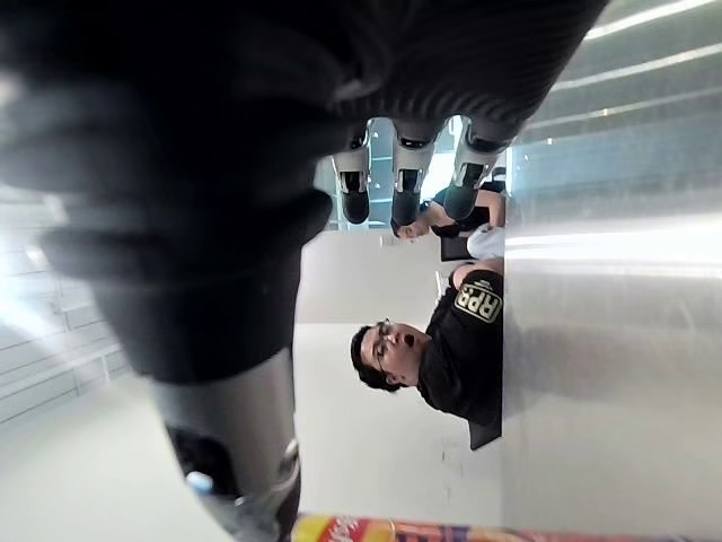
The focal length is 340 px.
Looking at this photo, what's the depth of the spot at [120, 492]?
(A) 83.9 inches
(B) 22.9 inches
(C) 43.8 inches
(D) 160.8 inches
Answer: (C)
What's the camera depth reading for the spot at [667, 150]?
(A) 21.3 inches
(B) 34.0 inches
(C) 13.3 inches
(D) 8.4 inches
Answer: (D)
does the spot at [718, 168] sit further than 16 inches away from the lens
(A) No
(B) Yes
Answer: (A)
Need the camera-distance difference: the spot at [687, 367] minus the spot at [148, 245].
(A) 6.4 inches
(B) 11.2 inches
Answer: (A)
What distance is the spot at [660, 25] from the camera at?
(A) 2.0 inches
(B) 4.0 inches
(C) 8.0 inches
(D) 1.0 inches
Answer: (C)
